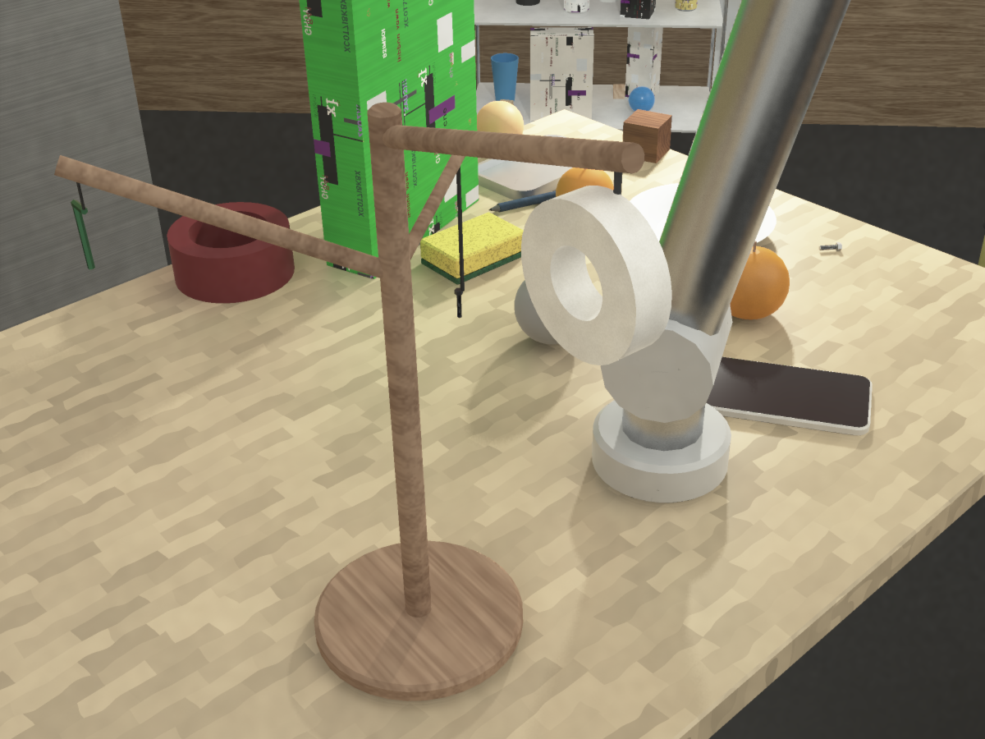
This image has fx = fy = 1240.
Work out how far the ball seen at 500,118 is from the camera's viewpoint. 55.0 inches
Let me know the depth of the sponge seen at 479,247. 46.7 inches
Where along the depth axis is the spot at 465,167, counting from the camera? 50.7 inches
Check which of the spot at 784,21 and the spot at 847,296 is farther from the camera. the spot at 847,296
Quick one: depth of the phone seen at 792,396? 39.7 inches
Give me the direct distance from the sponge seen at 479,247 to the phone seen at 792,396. 13.4 inches
